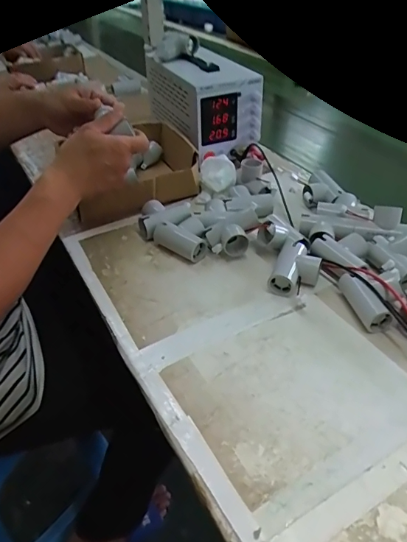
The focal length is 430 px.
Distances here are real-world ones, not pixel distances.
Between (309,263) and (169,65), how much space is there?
1.696ft

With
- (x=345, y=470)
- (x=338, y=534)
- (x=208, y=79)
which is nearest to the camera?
(x=338, y=534)

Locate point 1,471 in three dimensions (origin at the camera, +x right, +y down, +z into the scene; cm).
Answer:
(-34.6, 34.5, 74.4)

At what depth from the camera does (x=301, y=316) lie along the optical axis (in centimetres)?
50.9

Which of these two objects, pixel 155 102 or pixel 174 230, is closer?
pixel 174 230

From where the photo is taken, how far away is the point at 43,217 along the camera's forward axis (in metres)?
0.504

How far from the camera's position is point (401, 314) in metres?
0.481

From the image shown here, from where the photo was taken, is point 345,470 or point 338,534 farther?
point 345,470

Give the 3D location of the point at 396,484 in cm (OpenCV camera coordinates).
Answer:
(15.8, 17.5, 35.4)

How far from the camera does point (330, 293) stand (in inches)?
21.21

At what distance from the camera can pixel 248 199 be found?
26.45 inches

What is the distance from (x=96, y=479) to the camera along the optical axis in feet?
2.892

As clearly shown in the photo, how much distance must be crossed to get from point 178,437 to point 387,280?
0.970 feet

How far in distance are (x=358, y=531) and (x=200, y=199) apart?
51.7cm

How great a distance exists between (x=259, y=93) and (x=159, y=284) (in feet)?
1.336

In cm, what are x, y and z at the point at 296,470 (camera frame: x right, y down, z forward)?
(7.8, 16.9, 36.6)

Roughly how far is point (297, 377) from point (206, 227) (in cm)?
25.5

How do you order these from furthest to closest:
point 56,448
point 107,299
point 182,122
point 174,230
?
point 56,448
point 182,122
point 174,230
point 107,299

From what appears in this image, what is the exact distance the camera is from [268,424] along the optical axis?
1.322ft

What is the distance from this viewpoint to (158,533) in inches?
39.58

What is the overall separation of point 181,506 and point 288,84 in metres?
1.273

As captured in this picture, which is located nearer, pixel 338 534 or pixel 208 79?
pixel 338 534

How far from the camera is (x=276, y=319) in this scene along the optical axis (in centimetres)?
50.8
